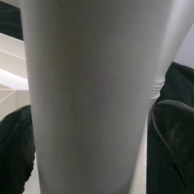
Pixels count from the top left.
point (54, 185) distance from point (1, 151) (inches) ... 1.0
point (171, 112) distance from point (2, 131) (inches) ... 2.8
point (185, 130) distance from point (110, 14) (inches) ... 2.2
